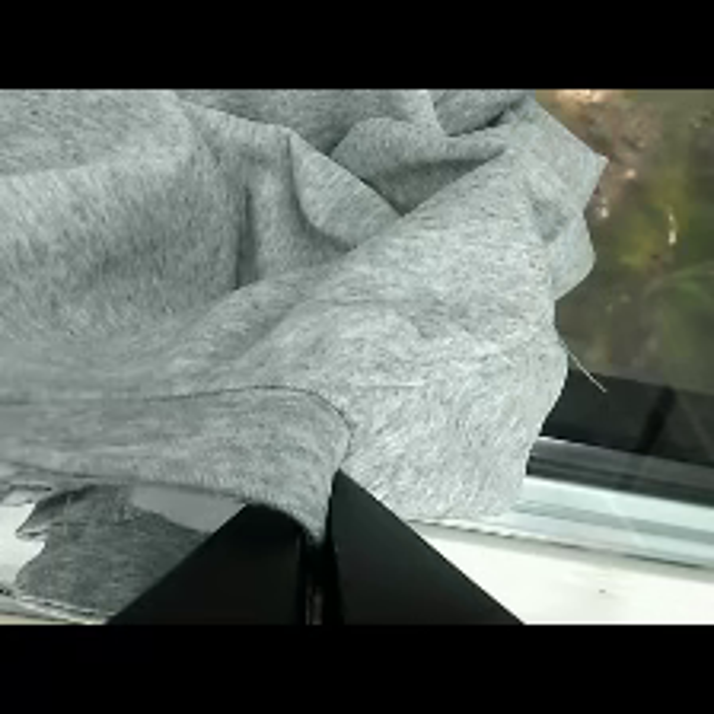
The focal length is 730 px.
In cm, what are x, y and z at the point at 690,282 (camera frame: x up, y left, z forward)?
(5.9, -19.7, 38.0)

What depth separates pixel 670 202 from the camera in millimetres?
371

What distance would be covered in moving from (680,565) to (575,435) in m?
0.11

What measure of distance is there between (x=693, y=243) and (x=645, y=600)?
21.0 centimetres

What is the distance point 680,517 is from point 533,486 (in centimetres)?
8.8

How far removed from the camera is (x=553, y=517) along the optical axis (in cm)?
42.2

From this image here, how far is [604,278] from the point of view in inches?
14.93

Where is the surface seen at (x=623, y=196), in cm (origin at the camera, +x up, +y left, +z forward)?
(10.2, -15.9, 37.1)

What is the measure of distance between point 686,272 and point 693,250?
0.01 meters

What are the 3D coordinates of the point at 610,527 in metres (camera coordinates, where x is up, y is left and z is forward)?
(-0.076, -0.175, 0.424)

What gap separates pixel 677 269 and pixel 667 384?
0.06 m

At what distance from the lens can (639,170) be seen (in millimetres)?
369

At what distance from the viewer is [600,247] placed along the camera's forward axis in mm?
376

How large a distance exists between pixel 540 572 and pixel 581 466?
69 mm

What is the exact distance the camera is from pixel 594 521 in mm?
423

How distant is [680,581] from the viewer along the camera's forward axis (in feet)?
1.42

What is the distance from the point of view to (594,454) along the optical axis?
0.41 metres

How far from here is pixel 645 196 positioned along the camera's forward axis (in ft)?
1.22
